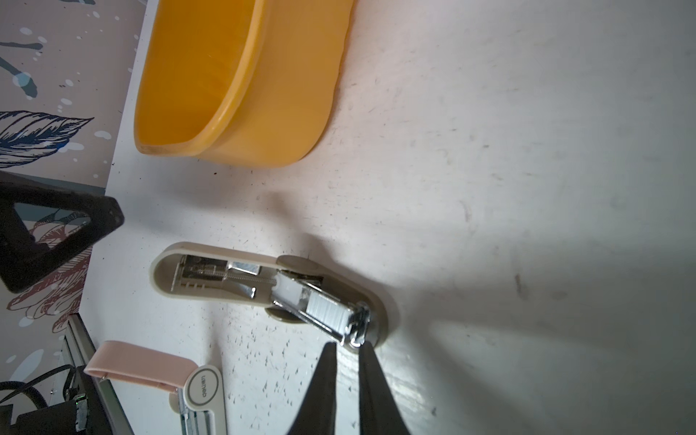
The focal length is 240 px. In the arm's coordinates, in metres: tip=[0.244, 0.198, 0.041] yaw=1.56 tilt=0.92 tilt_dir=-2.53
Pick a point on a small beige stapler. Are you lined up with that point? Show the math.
Small beige stapler: pixel (263, 287)
Going straight down, the gripper lands at: (375, 340)
Error right in the image: about -0.054 m
Error up in the image: about 0.022 m
Image right, in the arm's axes = (cos(yaw), sin(yaw)) = (cos(1.56), sin(1.56)) = (0.011, 1.000)
Image up, in the arm's axes = (-sin(yaw), cos(yaw)) = (-1.000, 0.011)
Move = error right * image right + error up * image up = -0.054 * (0.011, 1.000) + 0.022 * (-1.000, 0.011) = (-0.023, -0.054) m
Target = tip + move = (0.244, 0.198) + (-0.023, -0.054) = (0.221, 0.144) m
Distance to move = sqrt((-0.023)^2 + (-0.054)^2) = 0.059 m
Lined up (within 0.02 m)? 0.059 >= 0.02, so no
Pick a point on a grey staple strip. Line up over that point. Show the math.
Grey staple strip: pixel (327, 310)
Going straight down, the gripper lands at: (375, 340)
Error right in the image: about -0.018 m
Error up in the image: about 0.013 m
Image right, in the arm's axes = (cos(yaw), sin(yaw)) = (cos(1.56), sin(1.56)) = (0.011, 1.000)
Image up, in the arm's axes = (-sin(yaw), cos(yaw)) = (-1.000, 0.011)
Move = error right * image right + error up * image up = -0.018 * (0.011, 1.000) + 0.013 * (-1.000, 0.011) = (-0.013, -0.018) m
Target = tip + move = (0.244, 0.198) + (-0.013, -0.018) = (0.231, 0.180) m
Distance to move = sqrt((-0.013)^2 + (-0.018)^2) = 0.022 m
Already lined up (within 0.02 m)? 0.022 >= 0.02, so no
